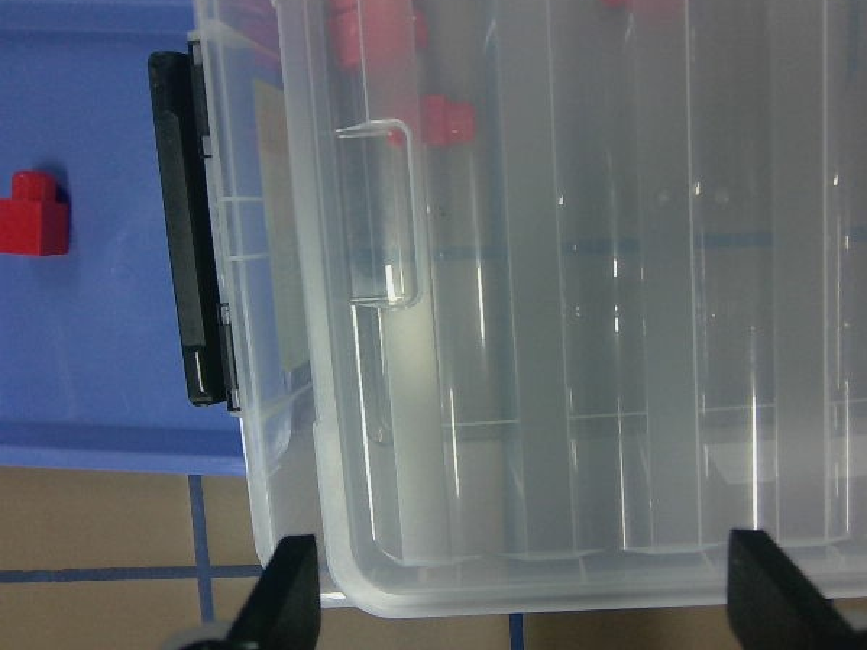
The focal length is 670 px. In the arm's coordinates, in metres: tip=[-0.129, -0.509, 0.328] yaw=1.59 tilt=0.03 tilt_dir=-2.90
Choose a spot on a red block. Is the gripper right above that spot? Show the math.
Red block: at (34, 216)
Going straight down, the gripper lands at: (490, 345)
Offset right in the image ≈ -0.307 m
Offset up in the image ≈ 0.098 m
Image right, in the arm's axes = (cos(yaw), sin(yaw)) = (cos(1.59), sin(1.59)) = (-0.019, 1.000)
Image up, in the arm's axes = (-sin(yaw), cos(yaw)) = (-1.000, -0.019)
Move = offset right · image right + offset up · image up = -0.307 · (-0.019, 1.000) + 0.098 · (-1.000, -0.019) = (-0.092, -0.309) m
Target = tip + move = (-0.129, -0.509) + (-0.092, -0.309) = (-0.221, -0.818) m
Length of the move = √((-0.092)² + (-0.309)²) = 0.322 m
Lined up (within 0.02 m)? 0.322 ≥ 0.02, so no
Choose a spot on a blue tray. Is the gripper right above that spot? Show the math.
Blue tray: at (91, 371)
Going straight down, the gripper lands at: (490, 345)
Offset right in the image ≈ -0.295 m
Offset up in the image ≈ -0.014 m
Image right, in the arm's axes = (cos(yaw), sin(yaw)) = (cos(1.59), sin(1.59)) = (-0.019, 1.000)
Image up, in the arm's axes = (-sin(yaw), cos(yaw)) = (-1.000, -0.019)
Move = offset right · image right + offset up · image up = -0.295 · (-0.019, 1.000) + (-0.014) · (-1.000, -0.019) = (0.020, -0.295) m
Target = tip + move = (-0.129, -0.509) + (0.020, -0.295) = (-0.109, -0.804) m
Length of the move = √(0.020² + (-0.295)²) = 0.296 m
Lined up (within 0.02 m)? 0.296 ≥ 0.02, so no
